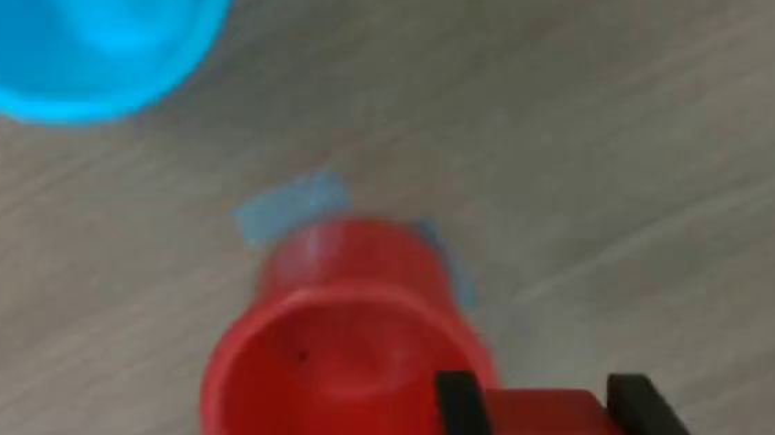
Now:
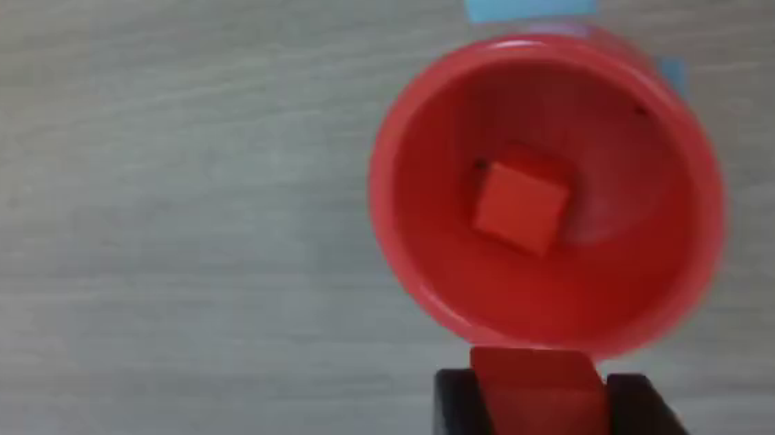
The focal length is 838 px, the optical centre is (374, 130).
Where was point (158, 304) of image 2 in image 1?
out of view
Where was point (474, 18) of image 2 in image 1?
[255, 241]
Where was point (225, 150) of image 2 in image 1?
[72, 434]
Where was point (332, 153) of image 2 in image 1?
[175, 397]
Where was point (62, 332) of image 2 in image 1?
out of view
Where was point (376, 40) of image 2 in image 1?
[177, 289]
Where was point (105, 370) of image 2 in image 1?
out of view
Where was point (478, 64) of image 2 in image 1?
[272, 324]
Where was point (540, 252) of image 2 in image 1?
[386, 421]
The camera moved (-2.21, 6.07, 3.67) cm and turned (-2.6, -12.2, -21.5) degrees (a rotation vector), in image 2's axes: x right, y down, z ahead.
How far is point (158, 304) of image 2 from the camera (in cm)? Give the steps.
Match in image 1: out of view, so can't triangulate
Estimated depth: about 37.4 cm
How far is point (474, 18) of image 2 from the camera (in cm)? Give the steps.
Match in image 1: (255, 241)
Lens distortion: small
With the camera's turn undone = (255, 241) rotated by (2.6, 12.2, 21.5) degrees = (405, 185)
Parallax in y = 185 - 18 = 167 px
Pixels from centre = 185 - 130 = 55 px
Depth = (focal length * move down - pixels from centre * move ahead) / parallax = (838 * 6.07 - 55 * 3.67) / 167 = (5086.66 - 201.85) / 167 = 4884.81 / 167 = 29.3 cm
